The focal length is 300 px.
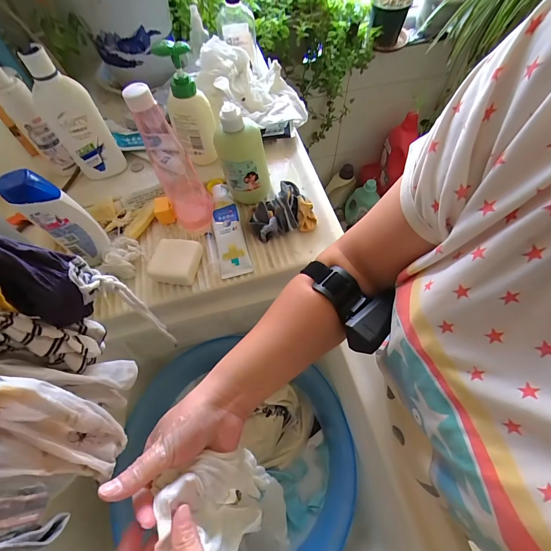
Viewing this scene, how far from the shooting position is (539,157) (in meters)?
0.168

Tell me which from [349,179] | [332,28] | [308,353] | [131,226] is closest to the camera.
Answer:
[308,353]

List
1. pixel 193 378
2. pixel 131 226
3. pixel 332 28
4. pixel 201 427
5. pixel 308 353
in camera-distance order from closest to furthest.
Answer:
pixel 201 427
pixel 308 353
pixel 131 226
pixel 193 378
pixel 332 28

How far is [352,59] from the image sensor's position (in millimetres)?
1077

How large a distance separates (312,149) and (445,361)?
1416 millimetres

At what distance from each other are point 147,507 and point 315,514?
34.8 cm

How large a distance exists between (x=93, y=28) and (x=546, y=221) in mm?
795

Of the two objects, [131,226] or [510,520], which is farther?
[131,226]

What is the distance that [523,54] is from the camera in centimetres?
17.4

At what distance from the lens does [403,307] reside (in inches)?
10.25

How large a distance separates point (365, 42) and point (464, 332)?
1.329m

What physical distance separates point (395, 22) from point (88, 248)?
4.382ft

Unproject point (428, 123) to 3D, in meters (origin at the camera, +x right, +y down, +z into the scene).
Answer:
(0.729, -0.724, 1.444)

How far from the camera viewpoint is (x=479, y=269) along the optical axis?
0.197m

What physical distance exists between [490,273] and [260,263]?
1.018 ft

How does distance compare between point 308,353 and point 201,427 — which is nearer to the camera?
point 201,427

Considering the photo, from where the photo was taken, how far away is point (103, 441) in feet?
0.869

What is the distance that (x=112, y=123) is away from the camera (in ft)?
1.891

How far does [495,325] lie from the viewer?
20.1 cm

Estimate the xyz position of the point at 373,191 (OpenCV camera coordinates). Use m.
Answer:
(0.486, -0.416, 1.507)

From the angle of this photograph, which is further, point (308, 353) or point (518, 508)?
point (308, 353)

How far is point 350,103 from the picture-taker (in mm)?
1319

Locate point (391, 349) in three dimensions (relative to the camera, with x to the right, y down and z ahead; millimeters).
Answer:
(105, 67, 275)
